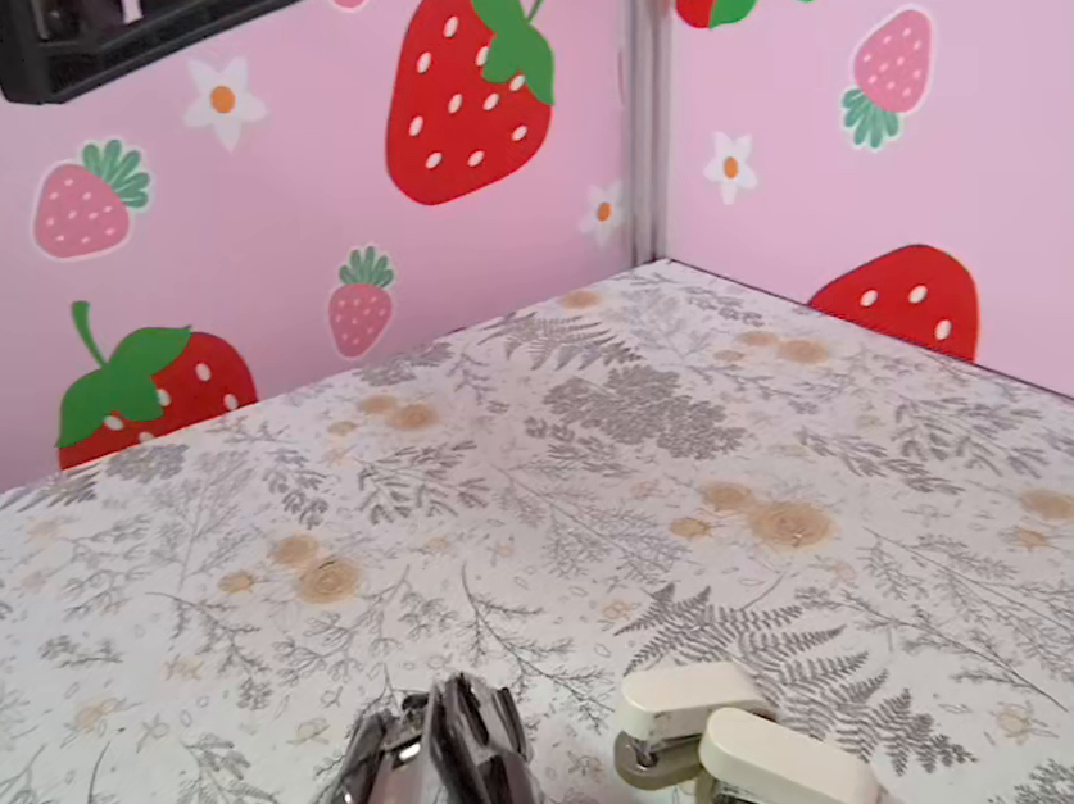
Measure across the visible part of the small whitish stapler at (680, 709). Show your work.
Physical span ≈ 6.4 cm
Edge pixels: (614, 759), (739, 665)
Span in the image = √((739 - 614)² + (759 - 665)²) = 156 px
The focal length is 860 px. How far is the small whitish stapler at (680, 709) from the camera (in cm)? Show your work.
Distance from the camera = focal length × physical span / span in the image = 860 × 6.4 / 156 = 35.3 cm
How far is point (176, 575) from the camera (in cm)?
51.4
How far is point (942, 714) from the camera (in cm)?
37.0
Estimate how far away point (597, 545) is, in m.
0.50
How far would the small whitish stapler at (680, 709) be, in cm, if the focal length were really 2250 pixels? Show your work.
Distance from the camera = focal length × physical span / span in the image = 2250 × 6.4 / 156 = 92.3 cm
